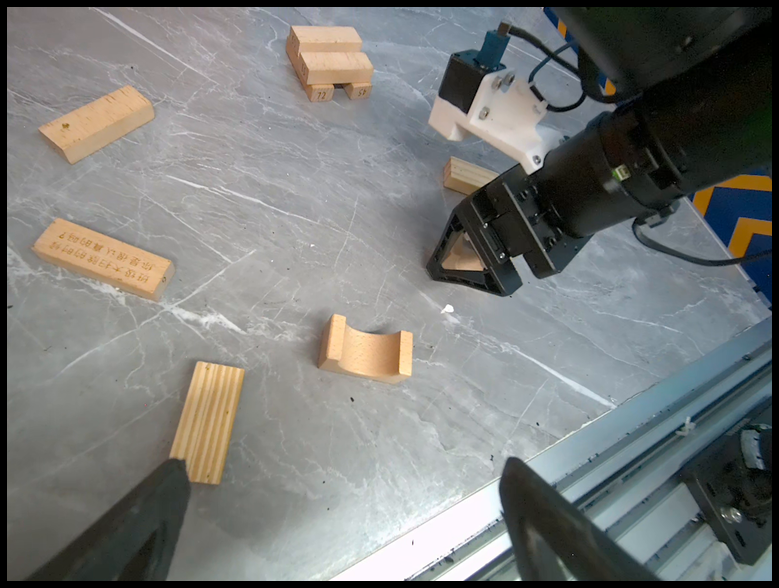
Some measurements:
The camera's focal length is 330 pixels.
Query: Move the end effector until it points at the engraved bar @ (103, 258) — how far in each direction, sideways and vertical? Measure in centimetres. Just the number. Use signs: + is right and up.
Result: [-15.2, 1.1]
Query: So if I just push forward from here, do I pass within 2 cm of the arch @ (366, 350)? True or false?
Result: false
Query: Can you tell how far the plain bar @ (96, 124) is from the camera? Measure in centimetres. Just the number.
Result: 24.4
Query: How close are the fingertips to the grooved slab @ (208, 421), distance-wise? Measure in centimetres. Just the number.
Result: 12.4
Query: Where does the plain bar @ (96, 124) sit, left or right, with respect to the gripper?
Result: left
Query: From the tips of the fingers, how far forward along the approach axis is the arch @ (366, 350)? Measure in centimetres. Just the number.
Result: 13.2
